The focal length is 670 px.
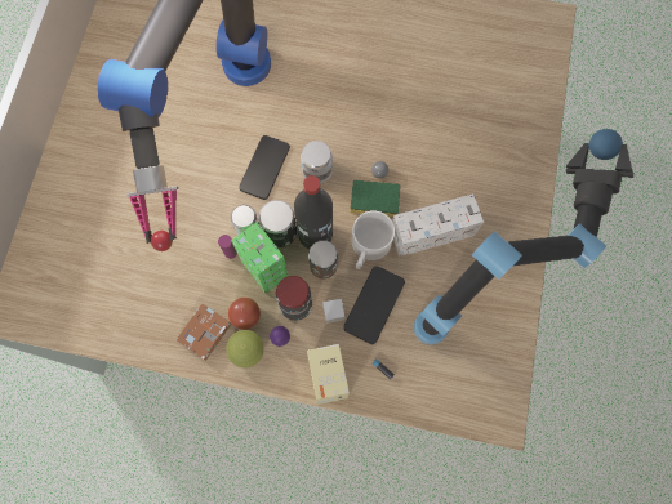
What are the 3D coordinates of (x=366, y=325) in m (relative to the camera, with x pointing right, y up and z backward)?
(0.065, -0.155, -1.419)

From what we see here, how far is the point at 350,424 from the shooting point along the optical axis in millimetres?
2176

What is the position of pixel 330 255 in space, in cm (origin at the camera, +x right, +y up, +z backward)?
(-1.1, -0.8, -135.9)

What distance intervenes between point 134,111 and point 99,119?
44.7cm

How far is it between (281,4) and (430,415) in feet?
3.384

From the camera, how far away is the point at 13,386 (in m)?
2.200

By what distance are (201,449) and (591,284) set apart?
55.41 inches

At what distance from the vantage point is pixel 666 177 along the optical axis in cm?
241.8

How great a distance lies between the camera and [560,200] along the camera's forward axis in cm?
239.1

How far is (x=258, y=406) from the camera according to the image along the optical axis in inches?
86.19

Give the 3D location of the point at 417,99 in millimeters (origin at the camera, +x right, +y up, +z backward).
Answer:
(190, 356, -1573)

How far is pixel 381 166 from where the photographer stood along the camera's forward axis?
148.3 cm

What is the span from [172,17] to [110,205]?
505 millimetres

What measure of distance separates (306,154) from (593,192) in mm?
578

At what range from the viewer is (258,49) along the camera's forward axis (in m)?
1.468

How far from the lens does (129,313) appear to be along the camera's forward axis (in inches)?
56.28

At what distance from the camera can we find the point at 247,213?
1.352m

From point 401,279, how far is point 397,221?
136 mm
